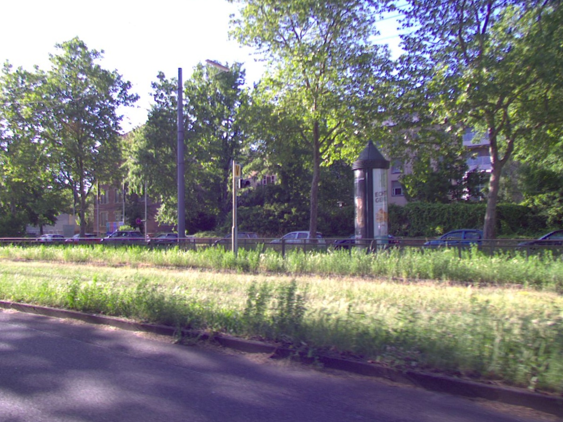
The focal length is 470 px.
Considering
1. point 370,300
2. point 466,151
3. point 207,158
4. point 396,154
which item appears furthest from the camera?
point 207,158

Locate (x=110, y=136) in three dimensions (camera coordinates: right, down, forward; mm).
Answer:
(-13866, -5868, 36989)

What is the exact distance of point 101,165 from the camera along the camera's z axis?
36362 mm

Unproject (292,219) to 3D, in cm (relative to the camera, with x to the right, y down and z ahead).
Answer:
(94, 71, 4271)

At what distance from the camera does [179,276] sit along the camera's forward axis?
11.8 metres

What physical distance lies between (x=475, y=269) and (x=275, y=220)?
1299 inches

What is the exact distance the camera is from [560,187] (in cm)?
3760

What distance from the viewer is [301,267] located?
13.1 metres

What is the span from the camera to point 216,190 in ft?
179

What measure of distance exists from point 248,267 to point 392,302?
6582mm

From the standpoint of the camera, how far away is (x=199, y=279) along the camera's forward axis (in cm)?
1147

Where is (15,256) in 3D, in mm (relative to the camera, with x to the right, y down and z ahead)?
(-11980, 2013, 20066)

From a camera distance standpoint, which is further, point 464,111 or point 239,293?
point 464,111

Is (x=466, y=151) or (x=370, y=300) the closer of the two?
(x=370, y=300)

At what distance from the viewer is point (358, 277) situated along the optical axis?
11.9m

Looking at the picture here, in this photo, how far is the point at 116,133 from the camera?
3784 cm

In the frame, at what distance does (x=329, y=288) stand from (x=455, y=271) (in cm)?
341

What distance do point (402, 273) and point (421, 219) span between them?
92.8ft

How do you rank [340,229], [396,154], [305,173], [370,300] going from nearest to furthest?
[370,300] → [396,154] → [340,229] → [305,173]

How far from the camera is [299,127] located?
30332mm

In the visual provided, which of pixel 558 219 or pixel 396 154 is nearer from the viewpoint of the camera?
pixel 396 154

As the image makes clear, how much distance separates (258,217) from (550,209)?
2302cm

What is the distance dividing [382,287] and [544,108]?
1573 centimetres
